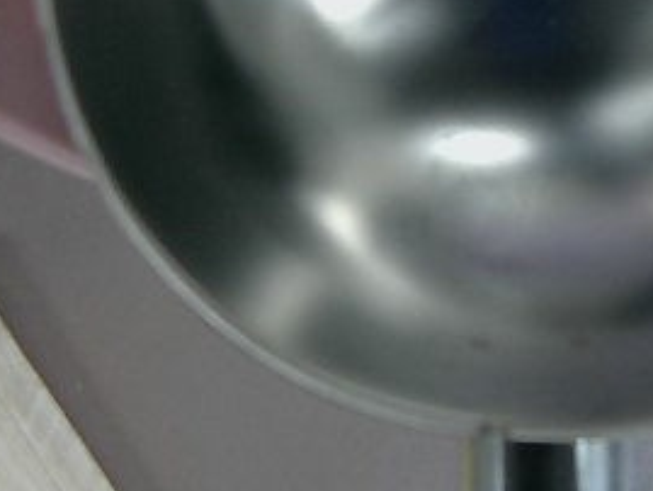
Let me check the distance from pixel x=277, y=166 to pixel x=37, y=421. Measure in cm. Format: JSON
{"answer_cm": 17.8}
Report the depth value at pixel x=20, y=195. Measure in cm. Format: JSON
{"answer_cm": 25.8}
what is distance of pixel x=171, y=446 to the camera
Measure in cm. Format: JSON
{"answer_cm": 29.8}
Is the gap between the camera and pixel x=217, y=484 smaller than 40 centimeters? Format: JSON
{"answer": true}
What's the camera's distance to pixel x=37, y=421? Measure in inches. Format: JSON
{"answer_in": 11.0}
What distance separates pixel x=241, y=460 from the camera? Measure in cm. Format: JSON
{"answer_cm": 29.9}
